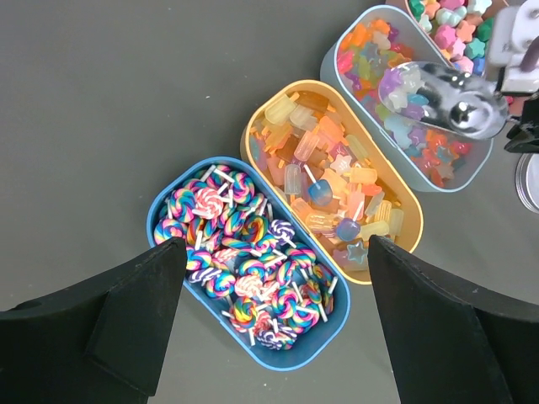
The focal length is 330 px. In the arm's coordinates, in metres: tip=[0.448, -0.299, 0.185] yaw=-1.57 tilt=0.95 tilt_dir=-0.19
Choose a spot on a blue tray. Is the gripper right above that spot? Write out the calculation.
Blue tray: pixel (309, 344)
Spot straight below the gripper: (237, 233)
Error right in the image ≈ 0.065 m
Error up in the image ≈ -0.100 m
Image right, in the arm's axes = (cos(yaw), sin(yaw)) = (cos(-1.57), sin(-1.57)) = (0.001, -1.000)
Image up, in the arm's axes = (-sin(yaw), cos(yaw)) = (1.000, 0.001)
Move = error right × image right + error up × image up = 0.065 × (0.001, -1.000) + (-0.100) × (1.000, 0.001) = (-0.100, -0.065) m
Goal = tip + move = (0.448, -0.299) + (-0.100, -0.065) = (0.348, -0.364) m
Length of the move = √((-0.100)² + (-0.065)²) = 0.119 m
Lined up (within 0.02 m)? 0.119 ≥ 0.02, so no
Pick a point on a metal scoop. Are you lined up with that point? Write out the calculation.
Metal scoop: pixel (463, 107)
Spot straight below the gripper: (237, 233)
Error right in the image ≈ 0.187 m
Error up in the image ≈ 0.108 m
Image right, in the arm's axes = (cos(yaw), sin(yaw)) = (cos(-1.57), sin(-1.57)) = (0.001, -1.000)
Image up, in the arm's axes = (-sin(yaw), cos(yaw)) = (1.000, 0.001)
Move = error right × image right + error up × image up = 0.187 × (0.001, -1.000) + 0.108 × (1.000, 0.001) = (0.108, -0.187) m
Goal = tip + move = (0.448, -0.299) + (0.108, -0.187) = (0.556, -0.486) m
Length of the move = √(0.108² + (-0.187)²) = 0.216 m
Lined up (within 0.02 m)? 0.216 ≥ 0.02, so no
